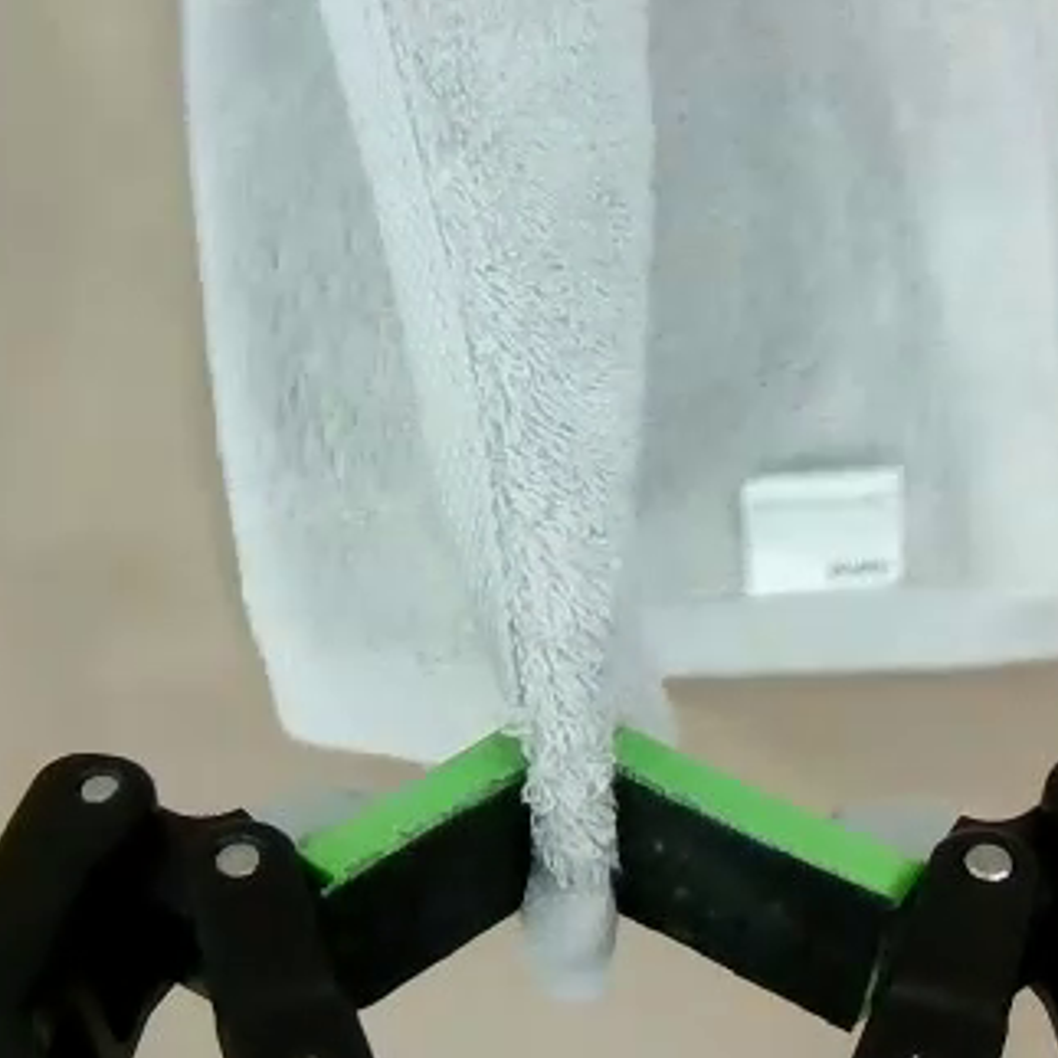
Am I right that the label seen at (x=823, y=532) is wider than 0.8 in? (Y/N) Y
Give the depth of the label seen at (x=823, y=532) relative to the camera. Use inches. 9.1 in
